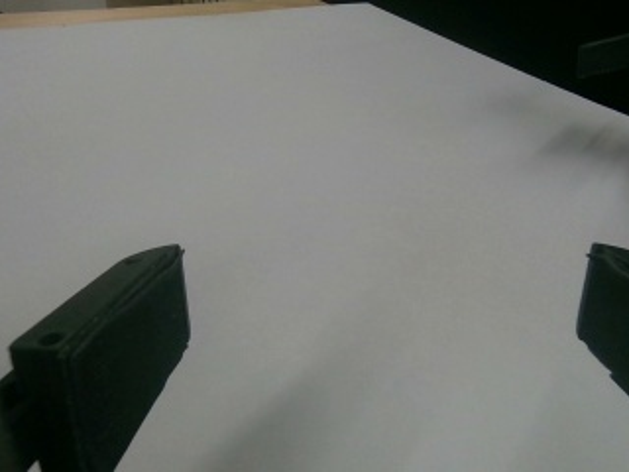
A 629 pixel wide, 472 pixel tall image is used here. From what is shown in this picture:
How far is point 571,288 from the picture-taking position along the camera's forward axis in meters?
0.21

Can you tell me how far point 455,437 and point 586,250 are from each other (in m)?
0.16

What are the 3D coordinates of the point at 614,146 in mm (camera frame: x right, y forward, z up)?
(272, 369, 81)

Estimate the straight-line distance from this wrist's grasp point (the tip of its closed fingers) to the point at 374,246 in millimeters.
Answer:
104

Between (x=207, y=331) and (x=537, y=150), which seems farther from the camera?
(x=537, y=150)

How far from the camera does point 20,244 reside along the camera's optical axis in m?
0.18

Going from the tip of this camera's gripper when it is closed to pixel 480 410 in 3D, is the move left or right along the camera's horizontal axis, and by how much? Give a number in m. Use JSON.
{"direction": "right", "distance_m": 0.046}

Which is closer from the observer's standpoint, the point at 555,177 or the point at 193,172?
the point at 193,172

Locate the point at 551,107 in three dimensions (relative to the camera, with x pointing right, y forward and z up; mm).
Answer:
(239, 415, 130)

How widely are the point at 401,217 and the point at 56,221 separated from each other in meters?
0.17

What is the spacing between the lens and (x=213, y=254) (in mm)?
195

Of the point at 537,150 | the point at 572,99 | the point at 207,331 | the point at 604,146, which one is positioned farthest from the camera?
the point at 572,99

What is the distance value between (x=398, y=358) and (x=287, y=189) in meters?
0.11

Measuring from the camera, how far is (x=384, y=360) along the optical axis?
0.17 metres

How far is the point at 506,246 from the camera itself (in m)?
0.23

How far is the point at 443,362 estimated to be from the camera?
0.557 ft

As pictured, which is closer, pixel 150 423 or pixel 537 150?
pixel 150 423

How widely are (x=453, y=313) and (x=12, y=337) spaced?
171 mm

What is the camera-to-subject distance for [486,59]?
498 mm

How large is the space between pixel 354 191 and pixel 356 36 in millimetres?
302

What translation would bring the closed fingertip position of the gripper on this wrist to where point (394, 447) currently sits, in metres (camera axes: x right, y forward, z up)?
(0.011, 0.029, -0.064)

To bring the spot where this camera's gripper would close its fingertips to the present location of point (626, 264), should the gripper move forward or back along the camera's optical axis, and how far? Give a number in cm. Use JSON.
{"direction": "back", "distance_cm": 3.3}

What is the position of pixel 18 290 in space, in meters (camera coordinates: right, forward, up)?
(-0.111, 0.166, -0.020)

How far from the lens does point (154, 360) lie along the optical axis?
7.7cm

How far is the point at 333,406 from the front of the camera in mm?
150

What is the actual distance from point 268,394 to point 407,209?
0.14 metres

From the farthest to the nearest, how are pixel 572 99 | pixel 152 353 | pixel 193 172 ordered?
pixel 572 99 → pixel 193 172 → pixel 152 353
